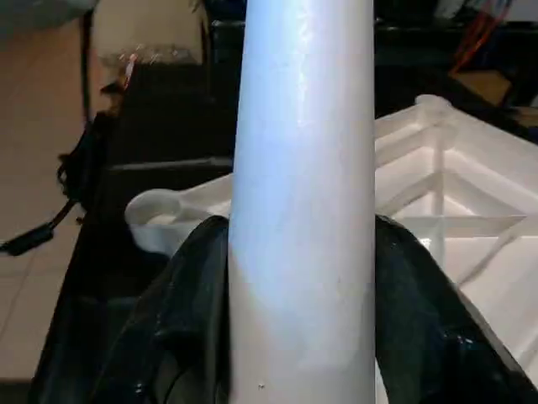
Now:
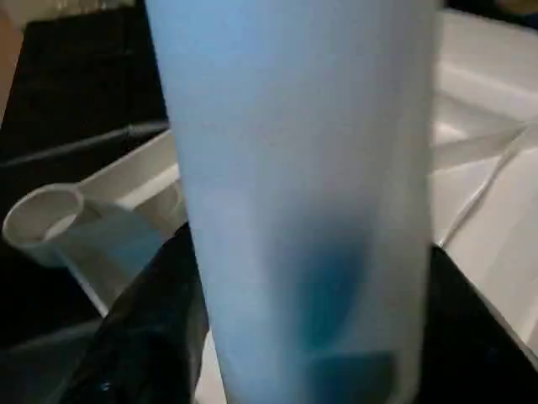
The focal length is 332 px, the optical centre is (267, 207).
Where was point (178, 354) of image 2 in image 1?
on the gripper
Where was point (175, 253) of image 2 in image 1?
on the gripper
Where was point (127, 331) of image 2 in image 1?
on the gripper
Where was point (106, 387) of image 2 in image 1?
on the gripper
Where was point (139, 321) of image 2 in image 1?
on the gripper
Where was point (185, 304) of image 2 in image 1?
on the gripper
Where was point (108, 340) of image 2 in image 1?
on the gripper
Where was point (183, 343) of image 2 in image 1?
on the gripper
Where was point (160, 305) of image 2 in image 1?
on the gripper
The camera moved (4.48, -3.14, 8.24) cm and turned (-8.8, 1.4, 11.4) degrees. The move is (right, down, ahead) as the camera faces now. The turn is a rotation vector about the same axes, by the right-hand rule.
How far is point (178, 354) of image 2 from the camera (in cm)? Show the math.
Match in image 1: it moves with the camera, so can't triangulate
Estimated depth ≈ 6.2 cm
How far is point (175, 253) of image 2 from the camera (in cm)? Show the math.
Match in image 1: it moves with the camera, so can't triangulate
Estimated depth ≈ 7.7 cm
